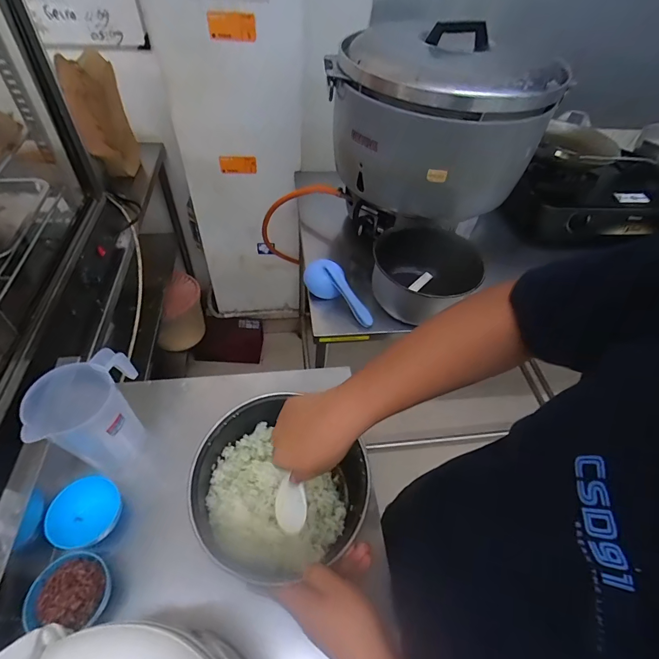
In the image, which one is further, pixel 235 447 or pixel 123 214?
pixel 123 214

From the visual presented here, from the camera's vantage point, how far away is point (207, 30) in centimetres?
94.1

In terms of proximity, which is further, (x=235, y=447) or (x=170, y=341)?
(x=170, y=341)

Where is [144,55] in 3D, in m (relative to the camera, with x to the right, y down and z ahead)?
(-0.562, -0.830, 1.120)

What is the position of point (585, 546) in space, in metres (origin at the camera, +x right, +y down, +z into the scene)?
(0.144, 0.122, 0.207)

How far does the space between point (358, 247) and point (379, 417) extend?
772 millimetres

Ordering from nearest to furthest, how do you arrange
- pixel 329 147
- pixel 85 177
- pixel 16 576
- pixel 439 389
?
pixel 439 389 < pixel 16 576 < pixel 85 177 < pixel 329 147

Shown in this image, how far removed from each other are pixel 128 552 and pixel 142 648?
32.2 cm

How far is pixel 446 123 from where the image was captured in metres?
0.67

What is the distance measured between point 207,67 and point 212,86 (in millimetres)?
47

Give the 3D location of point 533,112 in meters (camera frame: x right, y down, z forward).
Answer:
(0.366, -0.390, 0.664)

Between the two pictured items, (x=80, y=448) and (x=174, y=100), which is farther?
(x=174, y=100)

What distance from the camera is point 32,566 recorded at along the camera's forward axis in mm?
518

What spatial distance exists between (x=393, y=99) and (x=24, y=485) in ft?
2.82

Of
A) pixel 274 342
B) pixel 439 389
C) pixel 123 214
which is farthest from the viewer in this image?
pixel 274 342

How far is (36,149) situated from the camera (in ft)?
2.46

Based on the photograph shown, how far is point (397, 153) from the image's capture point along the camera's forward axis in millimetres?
793

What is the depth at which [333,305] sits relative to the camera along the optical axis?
0.86 meters

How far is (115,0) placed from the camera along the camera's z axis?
1010 mm

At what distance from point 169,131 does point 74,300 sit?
83.9cm

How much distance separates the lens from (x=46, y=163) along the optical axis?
77.5 centimetres

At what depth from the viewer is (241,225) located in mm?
1412

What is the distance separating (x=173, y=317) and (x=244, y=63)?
1.02 metres
